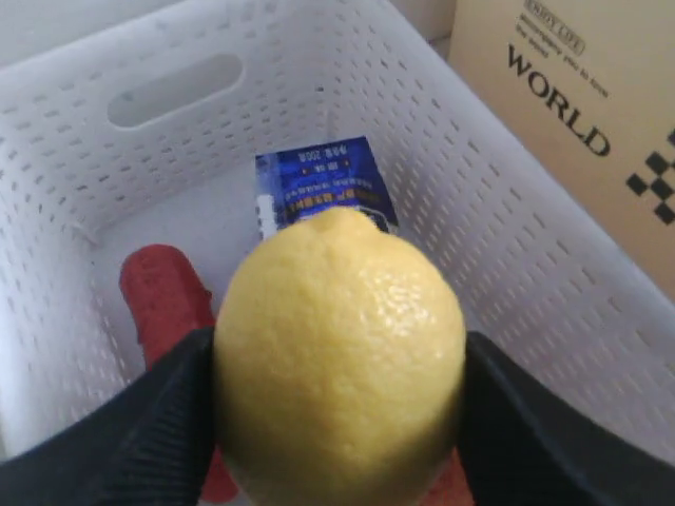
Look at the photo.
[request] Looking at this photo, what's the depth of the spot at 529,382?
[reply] 9.3 centimeters.
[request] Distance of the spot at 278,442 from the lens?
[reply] 9.2 centimeters.
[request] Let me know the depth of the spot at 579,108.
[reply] 18.2 centimeters.
